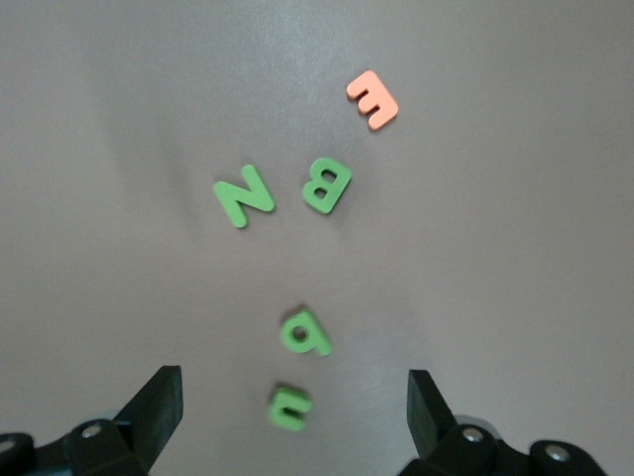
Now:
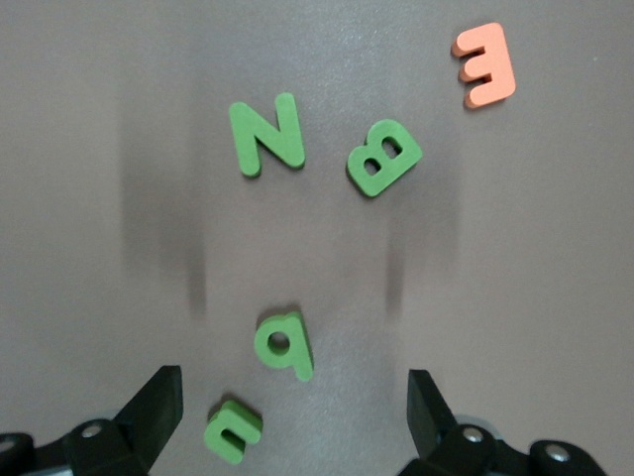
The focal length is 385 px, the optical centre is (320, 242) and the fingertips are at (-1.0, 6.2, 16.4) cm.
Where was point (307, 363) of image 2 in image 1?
[326, 343]
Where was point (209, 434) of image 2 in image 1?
[272, 414]
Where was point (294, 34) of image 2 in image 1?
[240, 124]
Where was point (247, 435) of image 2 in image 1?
[300, 407]
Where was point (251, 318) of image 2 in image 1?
[275, 324]
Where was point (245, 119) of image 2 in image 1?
[225, 191]
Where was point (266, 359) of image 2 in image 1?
[294, 347]
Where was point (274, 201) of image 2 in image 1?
[264, 238]
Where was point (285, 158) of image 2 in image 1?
[261, 207]
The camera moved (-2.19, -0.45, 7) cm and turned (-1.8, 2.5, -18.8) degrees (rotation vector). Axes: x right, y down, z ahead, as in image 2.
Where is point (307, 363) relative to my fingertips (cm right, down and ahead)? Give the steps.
In image 1: (326, 343)
Lens distortion: small
With the camera's turn undone = (326, 343) rotated by (1.8, -2.5, 18.8) degrees = (279, 324)
Parallax in y = 324 - 363 = -39 px
Pixels from centre = 324 - 242 = 82 px
Depth = (focal length * move down - pixels from centre * move ahead) / parallax = (385 * (-0.45) - 82 * 7) / (-39) = (-173.25 - 574) / (-39) = -747.25 / (-39) = 19.2 cm
Right of the camera = (x - centre x) * depth / focal length = (307 - 320) * 19.2 / 385 = -0.6 cm
Down from the camera = (y - centre y) * depth / focal length = (363 - 242) * 19.2 / 385 = 6.0 cm
Offset = (right, down, depth) - fingertips = (-0.6, 6.0, 19.2) - (-1.0, 6.2, 16.4) = (0.4, -0.2, 2.8) cm
Would closing now pinch that exact spot? no
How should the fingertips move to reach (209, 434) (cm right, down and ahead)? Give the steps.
In image 1: (272, 414)
Lens distortion: small
With the camera's turn undone = (272, 414) rotated by (1.8, -2.5, 18.8) degrees = (205, 374)
Parallax in y = 374 - 434 = -60 px
Pixels from centre = 374 - 242 = 132 px
Depth = (focal length * move down - pixels from centre * move ahead) / parallax = (385 * (-0.45) - 132 * 7) / (-60) = (-173.25 - 924) / (-60) = -1097.25 / (-60) = 18.3 cm
Right of the camera = (x - centre x) * depth / focal length = (209 - 320) * 18.3 / 385 = -5.3 cm
Down from the camera = (y - centre y) * depth / focal length = (434 - 242) * 18.3 / 385 = 9.1 cm
Offset = (right, down, depth) - fingertips = (-5.3, 9.1, 18.3) - (-1.0, 6.2, 16.4) = (-4.3, 2.9, 1.9) cm
Would closing now pinch that exact spot? no
